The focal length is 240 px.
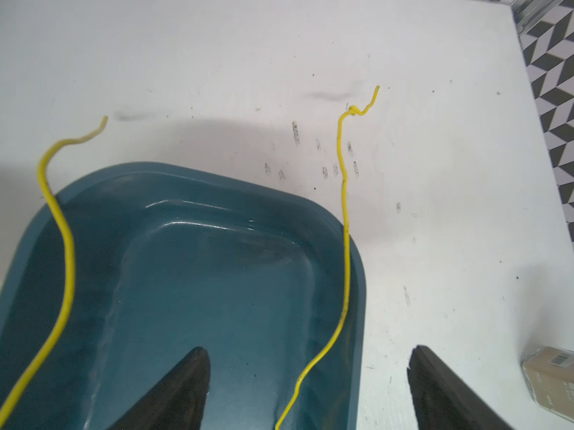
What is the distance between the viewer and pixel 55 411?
14.4 centimetres

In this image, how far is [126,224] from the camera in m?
0.175

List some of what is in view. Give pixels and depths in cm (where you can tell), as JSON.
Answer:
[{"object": "yellow cable", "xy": [69, 261]}, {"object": "blue tub", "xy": [219, 268], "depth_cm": 19.0}]

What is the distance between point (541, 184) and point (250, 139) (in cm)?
32.2

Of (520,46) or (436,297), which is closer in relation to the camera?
(436,297)

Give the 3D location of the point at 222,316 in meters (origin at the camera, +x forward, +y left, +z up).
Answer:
(0.181, 0.048, -0.072)

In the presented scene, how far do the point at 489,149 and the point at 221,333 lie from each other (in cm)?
32.7

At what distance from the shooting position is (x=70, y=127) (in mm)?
206

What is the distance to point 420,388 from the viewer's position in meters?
0.080

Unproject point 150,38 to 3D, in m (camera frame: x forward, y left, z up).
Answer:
(0.235, 0.126, 0.154)

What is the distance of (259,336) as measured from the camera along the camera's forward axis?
17.9cm

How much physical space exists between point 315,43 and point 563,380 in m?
0.363

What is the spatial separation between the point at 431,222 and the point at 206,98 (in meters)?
0.243

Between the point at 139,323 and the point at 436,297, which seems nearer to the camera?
the point at 139,323

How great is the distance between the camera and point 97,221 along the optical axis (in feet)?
0.500

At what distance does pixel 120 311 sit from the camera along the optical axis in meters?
0.172

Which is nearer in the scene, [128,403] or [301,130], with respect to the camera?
[128,403]

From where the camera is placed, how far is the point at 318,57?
0.256 meters
